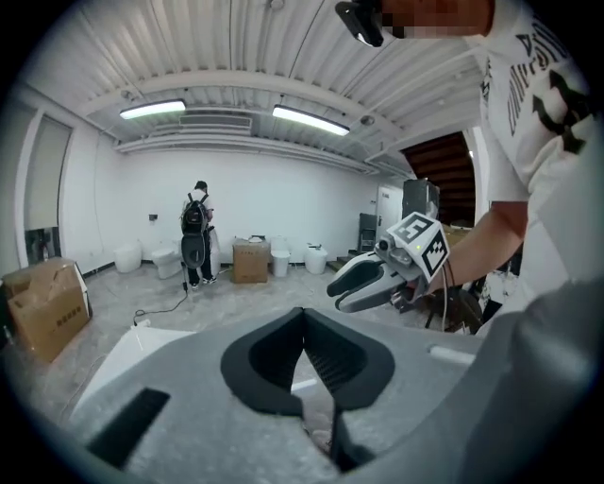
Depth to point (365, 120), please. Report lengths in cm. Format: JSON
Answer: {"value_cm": 154}
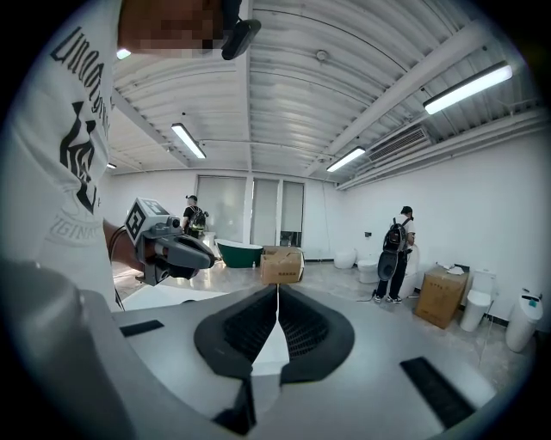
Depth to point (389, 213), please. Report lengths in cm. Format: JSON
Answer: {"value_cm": 260}
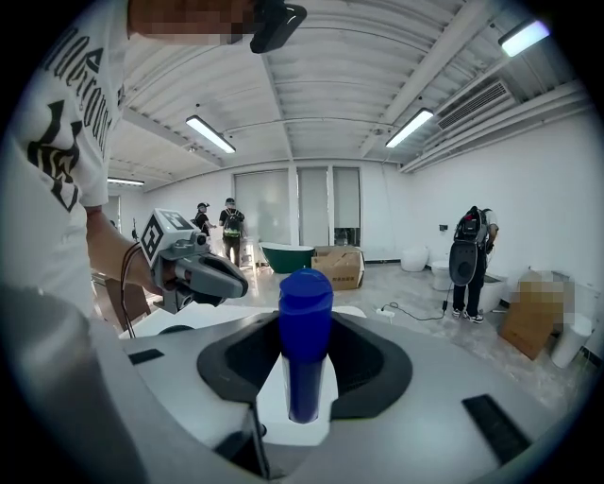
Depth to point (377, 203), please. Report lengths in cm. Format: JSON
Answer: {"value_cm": 346}
